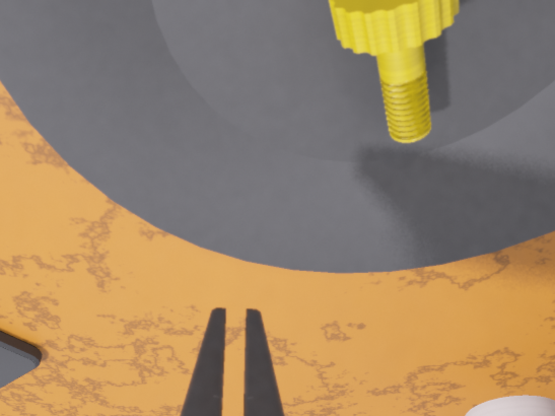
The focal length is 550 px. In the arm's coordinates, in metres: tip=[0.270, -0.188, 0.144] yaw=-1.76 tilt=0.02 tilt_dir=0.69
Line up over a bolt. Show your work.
Bolt: at (402, 68)
Spot straight below the gripper: (246, 120)
Error right in the picture ≈ 0.038 m
Error up in the picture ≈ 0.034 m
Picture right, in the arm's axes = (cos(yaw), sin(yaw)) = (cos(-1.76), sin(-1.76)) = (-0.188, -0.982)
Picture up, in the arm's axes = (-sin(yaw), cos(yaw)) = (0.982, -0.188)
Move = error right · picture right + error up · picture up = 0.038 · (-0.188, -0.982) + 0.034 · (0.982, -0.188) = (0.026, -0.044) m
Goal = tip + move = (0.270, -0.188) + (0.026, -0.044) = (0.296, -0.232) m
Distance to move = √(0.026² + (-0.044)²) = 0.051 m
Lined up already (within 0.02 m)? 0.051 ≥ 0.02, so no
